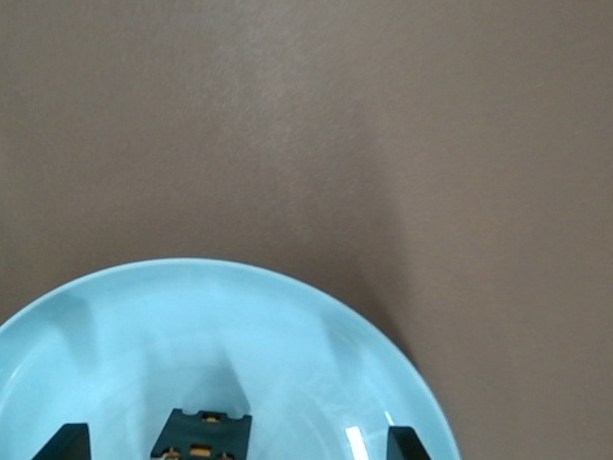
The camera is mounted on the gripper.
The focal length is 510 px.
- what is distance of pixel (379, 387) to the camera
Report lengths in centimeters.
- About 17.3 centimeters from the camera.
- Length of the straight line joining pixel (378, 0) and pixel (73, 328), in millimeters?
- approx 152 millimeters
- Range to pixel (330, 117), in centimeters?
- That's 17.6 centimeters.
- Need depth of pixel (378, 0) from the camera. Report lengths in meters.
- Maybe 0.175 meters.
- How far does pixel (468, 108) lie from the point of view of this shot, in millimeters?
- 179 millimeters.
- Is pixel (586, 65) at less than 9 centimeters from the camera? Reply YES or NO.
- NO
